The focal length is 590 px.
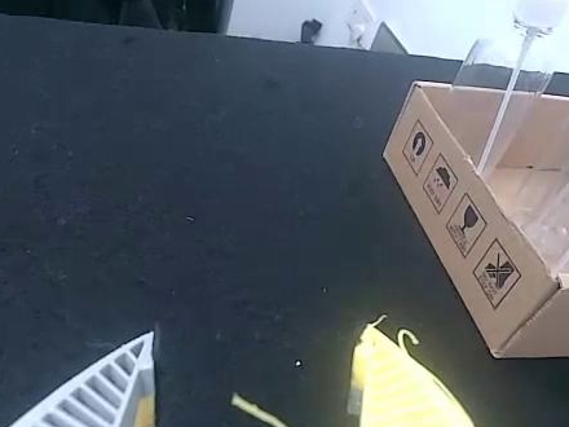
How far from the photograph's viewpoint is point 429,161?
1.049 feet

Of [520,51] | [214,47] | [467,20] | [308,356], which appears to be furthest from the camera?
[467,20]

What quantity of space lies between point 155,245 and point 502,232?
0.153m

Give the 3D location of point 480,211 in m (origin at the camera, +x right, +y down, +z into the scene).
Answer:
(0.088, -0.001, 0.278)

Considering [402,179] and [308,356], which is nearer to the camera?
[308,356]

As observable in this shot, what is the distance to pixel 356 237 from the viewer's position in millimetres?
307

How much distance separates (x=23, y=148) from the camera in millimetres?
296

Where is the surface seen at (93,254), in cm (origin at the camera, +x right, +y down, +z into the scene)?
(-8.5, 1.8, 25.6)

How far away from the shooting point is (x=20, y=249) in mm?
249

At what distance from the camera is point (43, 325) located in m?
0.224

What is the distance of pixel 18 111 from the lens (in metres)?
0.316

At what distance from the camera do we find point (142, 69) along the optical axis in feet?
1.238

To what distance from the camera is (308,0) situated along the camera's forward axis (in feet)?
5.739

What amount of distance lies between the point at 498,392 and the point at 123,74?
0.275m

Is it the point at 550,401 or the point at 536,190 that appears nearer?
the point at 550,401

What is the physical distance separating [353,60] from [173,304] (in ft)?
0.891

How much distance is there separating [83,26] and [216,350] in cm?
26.8

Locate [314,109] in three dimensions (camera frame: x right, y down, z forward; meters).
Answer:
(0.019, -0.067, 0.389)

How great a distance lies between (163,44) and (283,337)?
245 mm

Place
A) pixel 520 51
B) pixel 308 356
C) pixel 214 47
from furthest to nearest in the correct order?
pixel 214 47
pixel 520 51
pixel 308 356

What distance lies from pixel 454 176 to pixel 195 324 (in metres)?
0.146

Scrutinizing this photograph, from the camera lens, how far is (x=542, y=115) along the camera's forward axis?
0.370 m

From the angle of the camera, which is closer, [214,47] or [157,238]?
[157,238]
